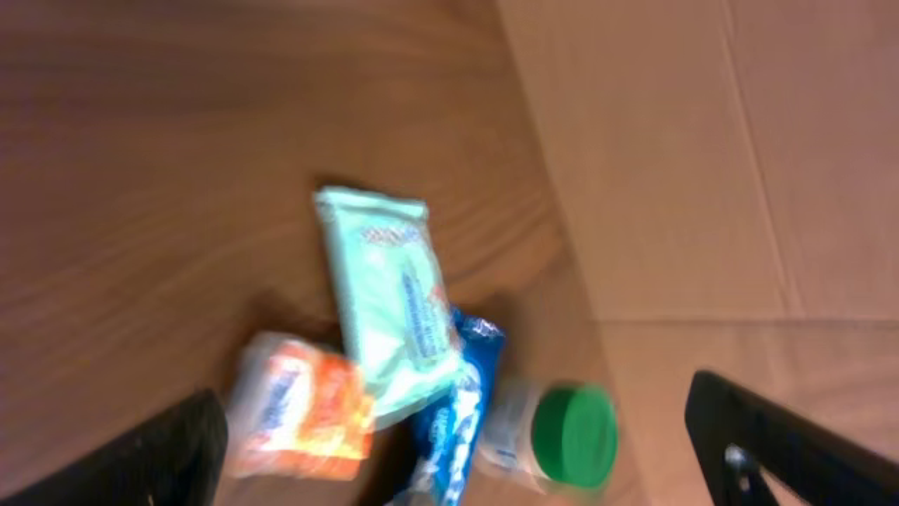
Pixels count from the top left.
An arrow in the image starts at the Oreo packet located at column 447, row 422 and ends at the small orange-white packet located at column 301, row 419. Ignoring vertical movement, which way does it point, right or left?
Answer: left
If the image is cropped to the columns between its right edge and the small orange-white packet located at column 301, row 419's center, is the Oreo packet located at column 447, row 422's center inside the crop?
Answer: yes
